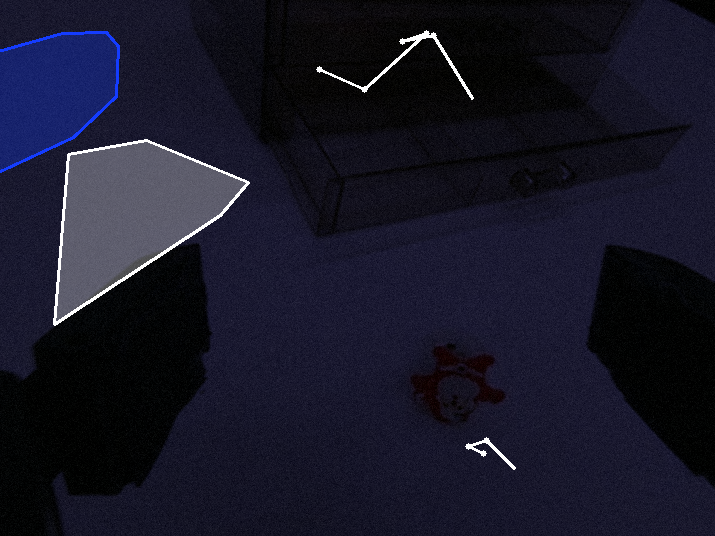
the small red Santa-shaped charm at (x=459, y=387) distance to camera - 14.6 cm
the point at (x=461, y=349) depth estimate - 15.4 cm
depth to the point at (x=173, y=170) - 21.3 cm
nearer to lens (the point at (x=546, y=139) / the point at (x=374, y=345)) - The point at (x=374, y=345)
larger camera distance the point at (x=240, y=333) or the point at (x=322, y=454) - The point at (x=240, y=333)
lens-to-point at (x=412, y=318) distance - 18.0 cm
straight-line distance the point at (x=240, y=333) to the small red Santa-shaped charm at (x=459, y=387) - 7.4 cm
